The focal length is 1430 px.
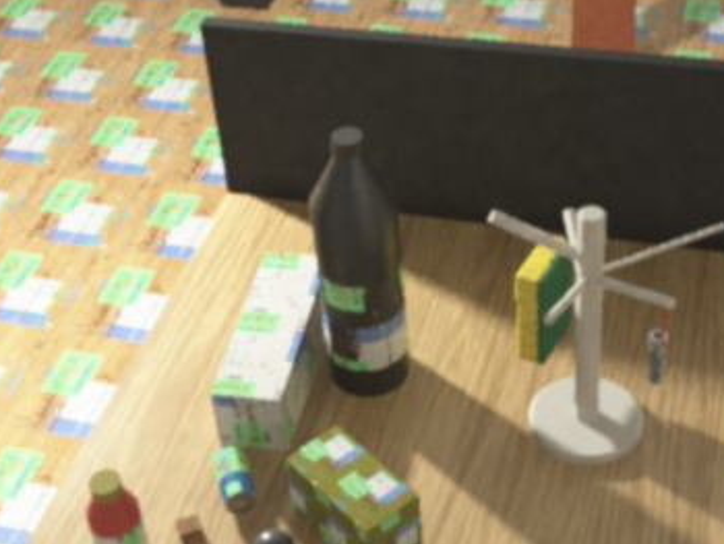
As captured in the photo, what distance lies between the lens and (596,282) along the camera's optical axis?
4.394 feet

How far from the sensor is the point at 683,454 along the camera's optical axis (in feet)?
4.726

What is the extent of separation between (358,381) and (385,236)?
0.627 feet

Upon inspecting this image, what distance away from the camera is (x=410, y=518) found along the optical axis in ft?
4.385

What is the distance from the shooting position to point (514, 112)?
1645mm

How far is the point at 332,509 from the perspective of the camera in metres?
1.339

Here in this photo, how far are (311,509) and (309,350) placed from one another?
0.215 m

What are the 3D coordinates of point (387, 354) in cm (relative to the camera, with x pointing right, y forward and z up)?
(2.7, 150.1, -8.7)

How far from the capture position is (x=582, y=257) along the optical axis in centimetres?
132.5

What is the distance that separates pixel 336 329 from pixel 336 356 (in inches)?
1.65

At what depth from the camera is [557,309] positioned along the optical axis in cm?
128.9

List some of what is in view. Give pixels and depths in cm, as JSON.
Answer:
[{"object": "box", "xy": [354, 503], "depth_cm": 132.6}]

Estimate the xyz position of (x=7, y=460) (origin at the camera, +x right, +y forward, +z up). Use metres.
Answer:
(-0.686, 2.775, -0.364)

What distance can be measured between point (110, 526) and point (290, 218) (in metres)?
0.575

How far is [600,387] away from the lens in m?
1.499
